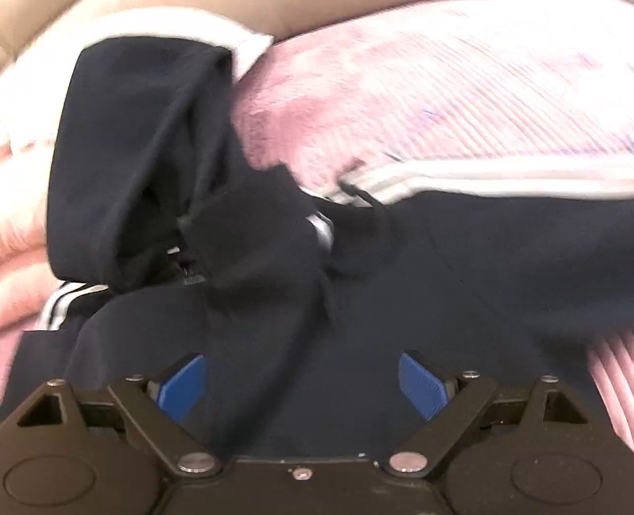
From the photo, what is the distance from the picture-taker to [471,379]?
8.8 cm

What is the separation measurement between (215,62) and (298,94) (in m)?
0.16

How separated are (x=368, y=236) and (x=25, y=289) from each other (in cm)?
39.7

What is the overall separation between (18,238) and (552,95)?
60.6 centimetres

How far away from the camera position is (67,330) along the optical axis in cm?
28.9

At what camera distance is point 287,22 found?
1.998 feet

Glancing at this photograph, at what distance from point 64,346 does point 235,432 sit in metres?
0.22

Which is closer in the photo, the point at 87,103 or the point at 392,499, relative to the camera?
the point at 392,499

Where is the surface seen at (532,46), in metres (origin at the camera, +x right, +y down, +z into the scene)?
(0.302, -0.298, 0.373)

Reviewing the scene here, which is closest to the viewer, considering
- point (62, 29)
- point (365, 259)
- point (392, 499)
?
point (392, 499)

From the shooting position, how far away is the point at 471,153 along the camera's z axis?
0.28m

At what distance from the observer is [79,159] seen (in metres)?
0.26

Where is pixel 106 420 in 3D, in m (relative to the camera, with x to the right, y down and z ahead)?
(-0.055, 0.042, 0.075)

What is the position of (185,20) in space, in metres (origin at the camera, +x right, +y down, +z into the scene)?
(-0.194, -0.359, 0.428)

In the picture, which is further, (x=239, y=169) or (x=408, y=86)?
(x=408, y=86)

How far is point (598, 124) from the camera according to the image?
9.88 inches

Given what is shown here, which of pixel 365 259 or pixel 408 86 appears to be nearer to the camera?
pixel 365 259

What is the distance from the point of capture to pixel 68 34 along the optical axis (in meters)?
0.41

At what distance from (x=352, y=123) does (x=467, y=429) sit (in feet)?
1.16

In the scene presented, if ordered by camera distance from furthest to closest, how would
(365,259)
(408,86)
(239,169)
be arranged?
1. (408,86)
2. (239,169)
3. (365,259)

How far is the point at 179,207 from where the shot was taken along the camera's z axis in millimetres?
265

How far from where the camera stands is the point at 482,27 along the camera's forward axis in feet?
1.47
